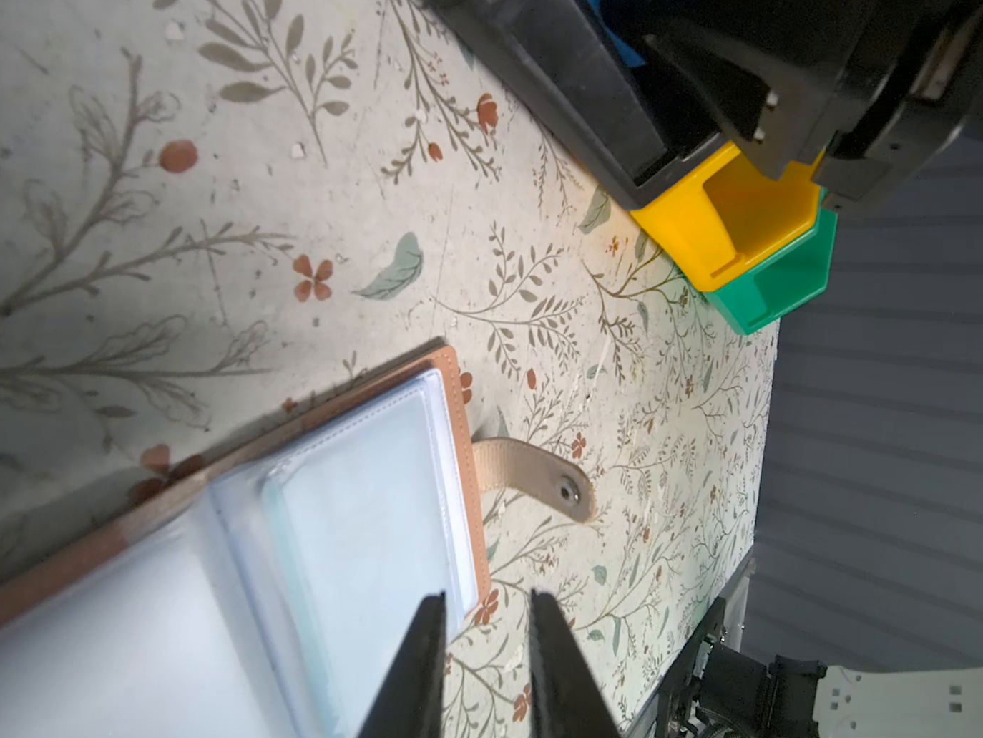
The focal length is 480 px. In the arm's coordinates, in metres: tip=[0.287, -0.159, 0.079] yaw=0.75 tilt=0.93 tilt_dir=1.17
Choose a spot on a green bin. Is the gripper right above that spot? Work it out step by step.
Green bin: at (779, 280)
Where the gripper would land: (334, 532)
Gap right in the picture: about 0.376 m
Gap up in the picture: about 0.059 m
Picture right, in the arm's axes = (cos(yaw), sin(yaw)) = (cos(0.75), sin(0.75)) = (0.732, 0.682)
Picture up, in the arm's axes = (-sin(yaw), cos(yaw)) = (-0.682, 0.732)
Move = gap right * picture right + gap up * picture up = 0.376 * (0.732, 0.682) + 0.059 * (-0.682, 0.732) = (0.235, 0.300) m
New position = tip + move = (0.287, -0.159) + (0.235, 0.300) = (0.522, 0.141) m
Length of the move = sqrt(0.235^2 + 0.300^2) = 0.381 m
Lined up (within 0.02 m)? 0.381 >= 0.02, so no
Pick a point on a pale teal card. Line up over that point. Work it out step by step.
Pale teal card: at (370, 512)
Where the gripper would land: (334, 532)
Gap right in the picture: about 0.011 m
Gap up in the picture: about 0.001 m
Picture right, in the arm's axes = (cos(yaw), sin(yaw)) = (cos(0.75), sin(0.75)) = (0.732, 0.682)
Picture up, in the arm's axes = (-sin(yaw), cos(yaw)) = (-0.682, 0.732)
Move = gap right * picture right + gap up * picture up = 0.011 * (0.732, 0.682) + 0.001 * (-0.682, 0.732) = (0.007, 0.008) m
New position = tip + move = (0.287, -0.159) + (0.007, 0.008) = (0.294, -0.151) m
Length of the move = sqrt(0.007^2 + 0.008^2) = 0.011 m
Lined up already (within 0.02 m)? 0.011 < 0.02, so yes
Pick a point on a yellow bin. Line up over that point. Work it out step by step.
Yellow bin: at (690, 230)
Where the gripper would land: (334, 532)
Gap right in the picture: about 0.191 m
Gap up in the picture: about 0.083 m
Picture right, in the arm's axes = (cos(yaw), sin(yaw)) = (cos(0.75), sin(0.75)) = (0.732, 0.682)
Picture up, in the arm's axes = (-sin(yaw), cos(yaw)) = (-0.682, 0.732)
Move = gap right * picture right + gap up * picture up = 0.191 * (0.732, 0.682) + 0.083 * (-0.682, 0.732) = (0.083, 0.191) m
New position = tip + move = (0.287, -0.159) + (0.083, 0.191) = (0.370, 0.032) m
Length of the move = sqrt(0.083^2 + 0.191^2) = 0.208 m
Lined up already (within 0.02 m)? 0.208 >= 0.02, so no
